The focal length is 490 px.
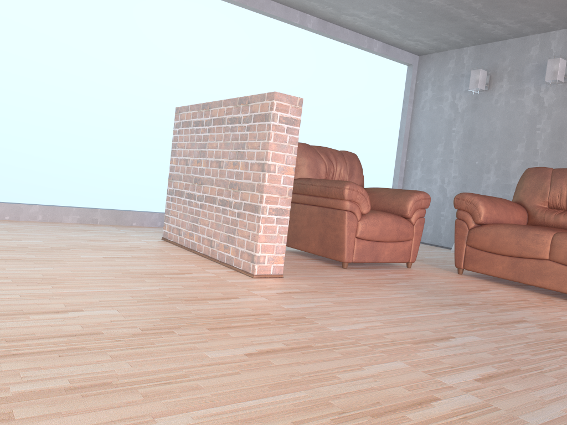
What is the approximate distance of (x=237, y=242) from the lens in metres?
2.96

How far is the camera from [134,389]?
3.99ft

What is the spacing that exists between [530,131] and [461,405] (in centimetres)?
470

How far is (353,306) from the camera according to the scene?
2.37m

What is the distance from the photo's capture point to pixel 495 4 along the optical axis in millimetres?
4634

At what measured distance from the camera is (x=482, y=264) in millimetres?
3731

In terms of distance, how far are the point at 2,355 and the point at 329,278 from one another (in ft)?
6.69

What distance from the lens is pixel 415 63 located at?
655 cm

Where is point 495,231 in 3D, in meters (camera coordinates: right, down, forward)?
(1.58, 0.14, 3.64)

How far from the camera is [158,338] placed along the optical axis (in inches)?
63.2

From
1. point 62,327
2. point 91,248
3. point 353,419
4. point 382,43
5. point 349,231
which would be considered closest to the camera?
point 353,419

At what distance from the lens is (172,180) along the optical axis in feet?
12.6

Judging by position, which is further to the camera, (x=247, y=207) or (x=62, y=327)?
(x=247, y=207)

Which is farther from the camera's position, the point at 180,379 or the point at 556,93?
the point at 556,93

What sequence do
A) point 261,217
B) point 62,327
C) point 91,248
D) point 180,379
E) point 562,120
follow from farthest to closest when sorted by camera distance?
point 562,120, point 91,248, point 261,217, point 62,327, point 180,379

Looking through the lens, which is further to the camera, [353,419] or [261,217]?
[261,217]

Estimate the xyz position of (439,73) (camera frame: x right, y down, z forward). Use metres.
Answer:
(2.00, -1.78, 6.29)

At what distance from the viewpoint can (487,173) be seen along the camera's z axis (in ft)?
18.6

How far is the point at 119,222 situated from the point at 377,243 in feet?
7.86

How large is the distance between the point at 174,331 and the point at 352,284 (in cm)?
150

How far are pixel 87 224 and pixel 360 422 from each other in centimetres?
373

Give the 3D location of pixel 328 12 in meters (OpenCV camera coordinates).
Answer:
(0.49, -2.18, 5.35)

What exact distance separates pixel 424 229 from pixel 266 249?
4.00 metres
